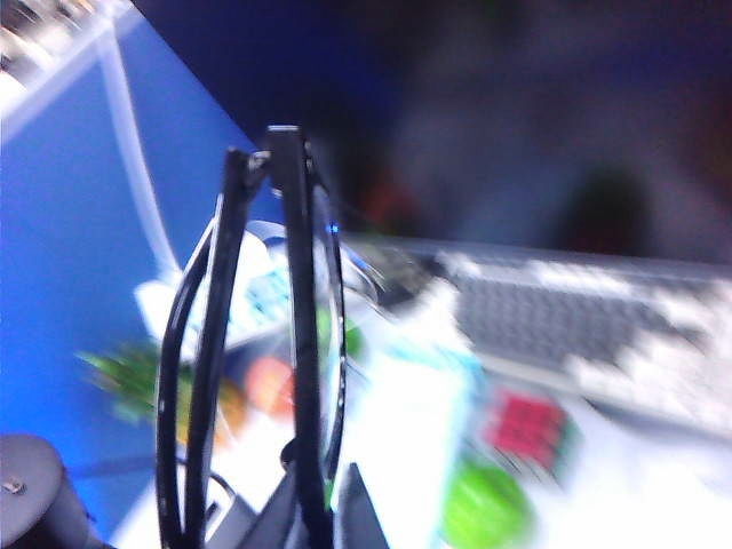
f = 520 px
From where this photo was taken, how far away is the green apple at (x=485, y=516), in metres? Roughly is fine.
Approximately 0.42 m.
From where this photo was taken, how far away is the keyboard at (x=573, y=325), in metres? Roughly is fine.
Approximately 0.51 m.
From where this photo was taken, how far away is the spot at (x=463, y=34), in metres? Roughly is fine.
Approximately 0.27 m.
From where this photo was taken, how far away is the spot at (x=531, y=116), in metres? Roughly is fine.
Approximately 0.29 m.
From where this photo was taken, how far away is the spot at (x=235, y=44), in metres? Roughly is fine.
Approximately 0.37 m.
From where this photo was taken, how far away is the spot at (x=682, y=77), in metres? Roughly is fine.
Approximately 0.23 m.
